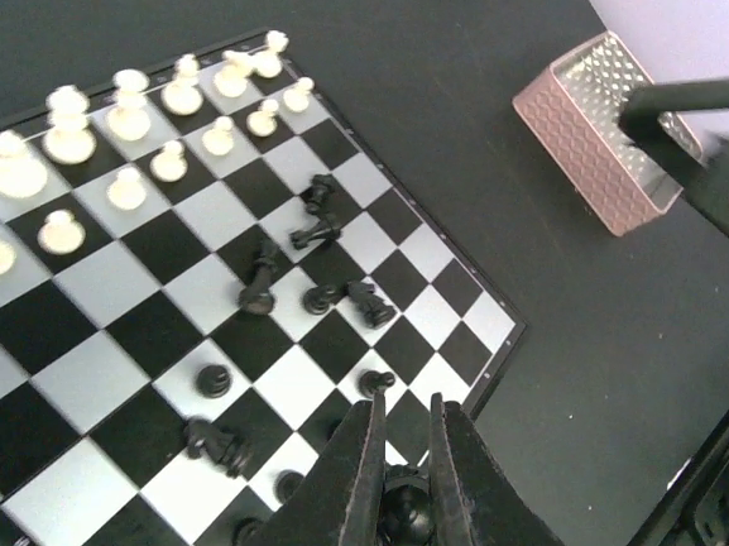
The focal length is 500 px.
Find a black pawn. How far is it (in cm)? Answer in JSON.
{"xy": [326, 230], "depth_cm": 28.3}
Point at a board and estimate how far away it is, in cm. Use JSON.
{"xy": [110, 325], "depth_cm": 22.2}
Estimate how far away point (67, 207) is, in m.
0.231
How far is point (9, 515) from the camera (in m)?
0.183
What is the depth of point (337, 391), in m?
0.264
